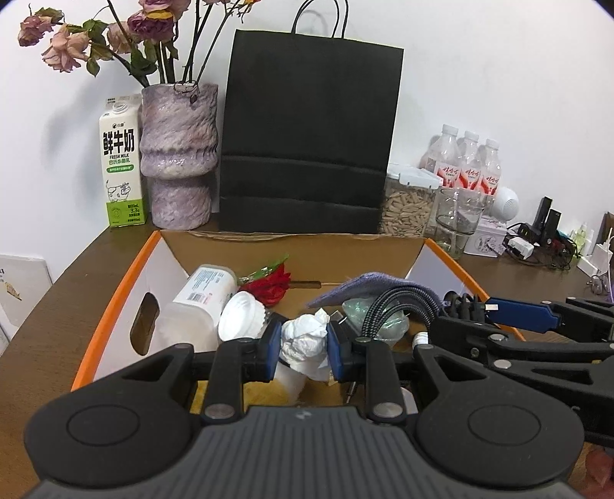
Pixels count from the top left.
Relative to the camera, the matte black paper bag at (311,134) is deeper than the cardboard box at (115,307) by 0.22 m.
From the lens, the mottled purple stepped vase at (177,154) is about 0.38 m away.
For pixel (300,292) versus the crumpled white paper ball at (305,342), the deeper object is pixel (300,292).
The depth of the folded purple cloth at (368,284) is 0.22 m.
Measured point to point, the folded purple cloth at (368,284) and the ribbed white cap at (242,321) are 0.10 m apart.
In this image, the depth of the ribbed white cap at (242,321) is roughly 0.20 m.
